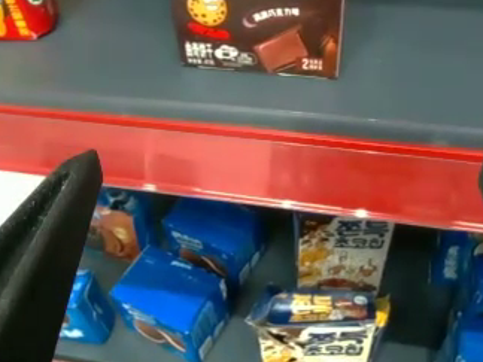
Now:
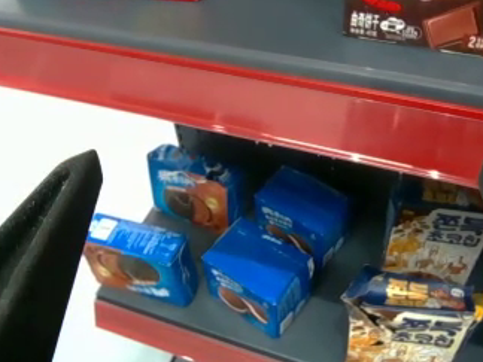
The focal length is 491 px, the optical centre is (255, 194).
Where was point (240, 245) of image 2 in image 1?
[149, 274]
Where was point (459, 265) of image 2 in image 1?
[370, 268]
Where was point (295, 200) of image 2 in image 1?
[204, 220]
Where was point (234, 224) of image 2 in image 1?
[142, 253]
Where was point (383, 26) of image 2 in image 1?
[218, 54]
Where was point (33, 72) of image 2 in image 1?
out of view
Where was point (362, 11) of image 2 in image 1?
[195, 41]
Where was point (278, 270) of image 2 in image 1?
[188, 297]
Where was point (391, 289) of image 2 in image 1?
[295, 305]
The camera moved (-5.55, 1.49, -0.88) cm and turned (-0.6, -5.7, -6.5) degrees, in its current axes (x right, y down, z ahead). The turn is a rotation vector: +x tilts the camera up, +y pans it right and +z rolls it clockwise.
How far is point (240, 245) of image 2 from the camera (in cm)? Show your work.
In image 1: (149, 274)
Lens distortion: small
Corrected for the turn = (149, 274) rotated by (0.6, 5.7, 6.5) degrees = (191, 258)
Shift in x = 191 - 240 = -49 px
Pixels from centre = 191 - 255 = -64 px
Depth = (focal length * move right - pixels from centre * move ahead) / shift = (491 * (-5.55) - (-64) * (-0.88)) / (-49) = (-2725.05 - 56.32) / (-49) = -2781.37 / (-49) = 56.8 cm
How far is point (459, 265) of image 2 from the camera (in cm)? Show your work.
In image 1: (370, 268)
Lens distortion: small
Corrected for the turn = (370, 268) rotated by (0.6, 5.7, 6.5) degrees = (413, 280)
Shift in x = 413 - 459 = -46 px
Pixels from centre = 413 - 255 = 158 px
Depth = (focal length * move right - pixels from centre * move ahead) / shift = (491 * (-5.55) - 158 * (-0.88)) / (-46) = (-2725.05 - (-139.04)) / (-46) = -2586.01 / (-46) = 56.2 cm
